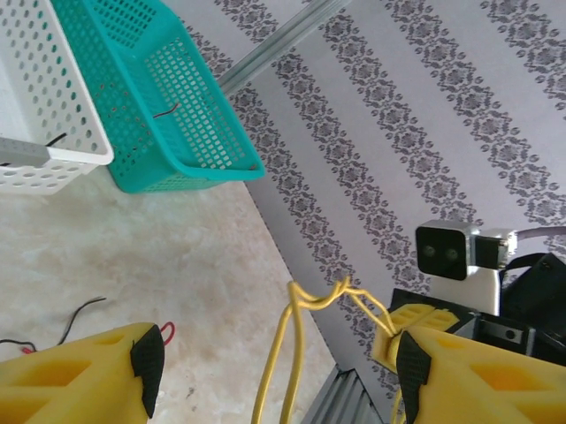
### How much farther forward along the gripper's pointing direction is the white basket at x=46, y=103 than the fingertips? No need to be exact.
29 cm

### How far do the fingertips need to slide left or right to match up with the white basket at x=46, y=103? No need to be exact.
24 cm to the left

### camera view, up or down, to get the fingers pointed at the white basket at x=46, y=103
up

